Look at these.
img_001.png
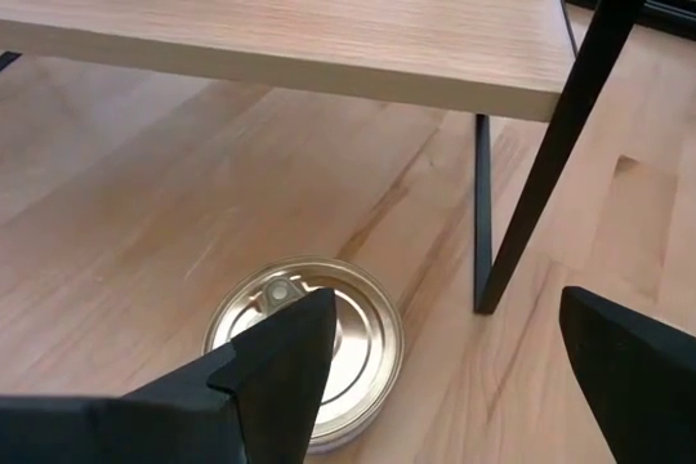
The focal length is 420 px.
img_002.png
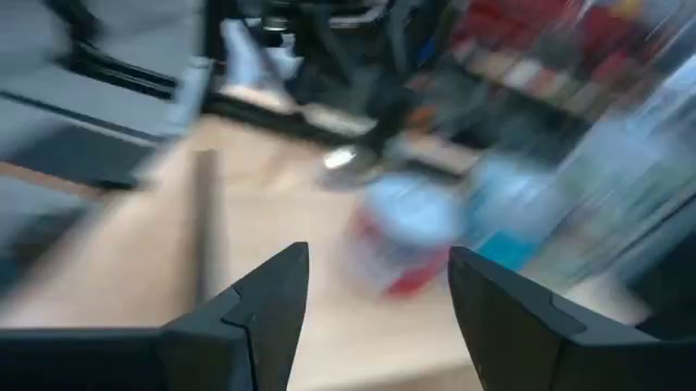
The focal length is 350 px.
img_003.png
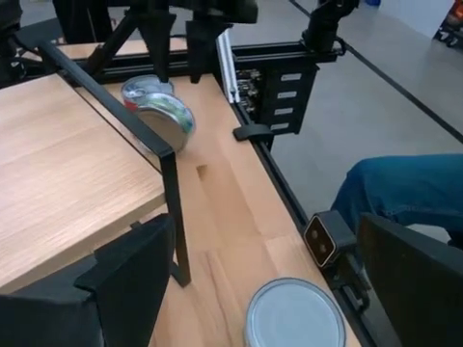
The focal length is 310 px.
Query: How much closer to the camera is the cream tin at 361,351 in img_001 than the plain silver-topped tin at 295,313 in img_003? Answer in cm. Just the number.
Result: 8.6
